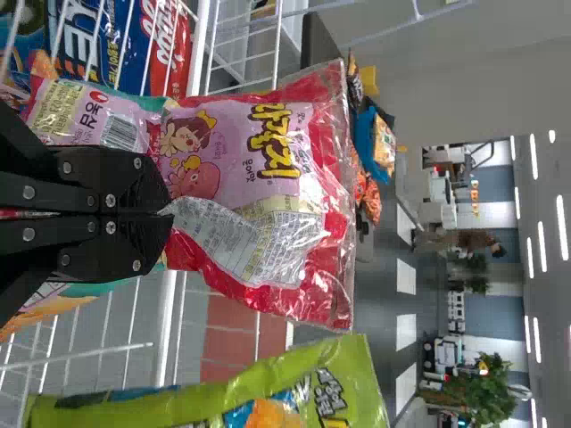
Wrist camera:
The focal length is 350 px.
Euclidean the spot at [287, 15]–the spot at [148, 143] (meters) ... 1.4
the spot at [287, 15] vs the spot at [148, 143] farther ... spot at [287, 15]
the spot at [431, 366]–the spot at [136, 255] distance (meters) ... 8.4
